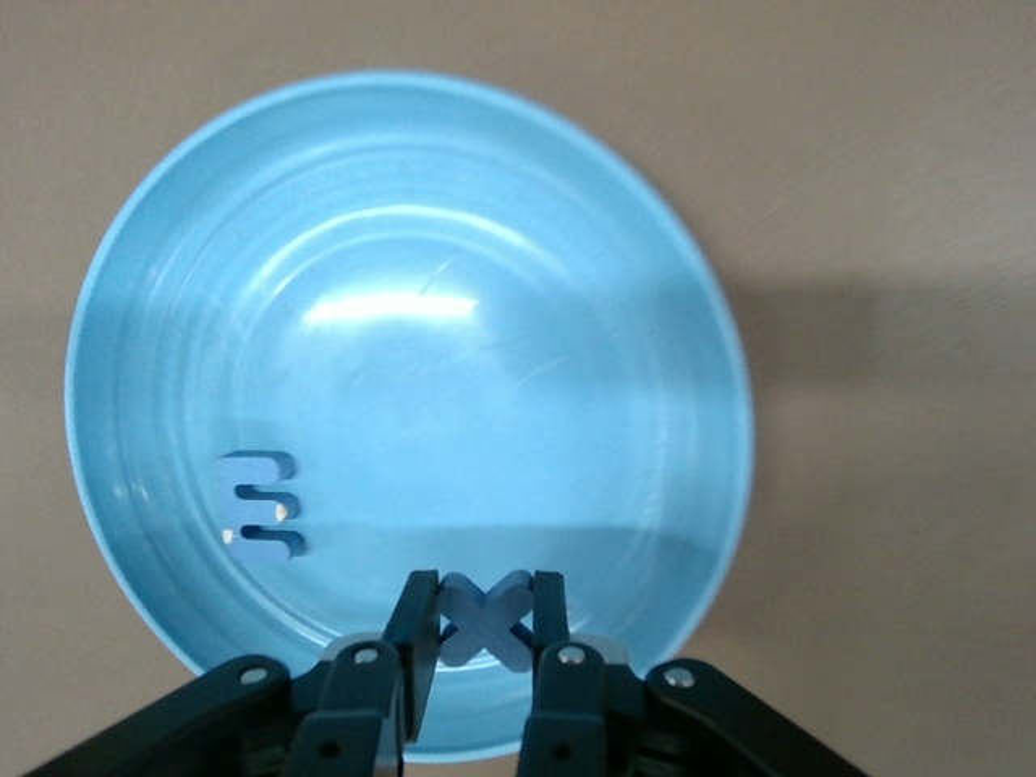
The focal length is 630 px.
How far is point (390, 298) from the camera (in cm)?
19.1
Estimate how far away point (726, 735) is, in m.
0.094
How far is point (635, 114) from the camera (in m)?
0.178
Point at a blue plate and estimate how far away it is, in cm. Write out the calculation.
Pixel: (394, 284)
Opposite edges: (66, 375), (743, 369)
Span in pixels = √((743 − 66)² + (375 − 369)²) = 677 px
Actual span ≈ 19.3 cm
Depth = focal length × actual span ÷ span in pixels = 630 × 19.3 ÷ 677 = 18.0 cm
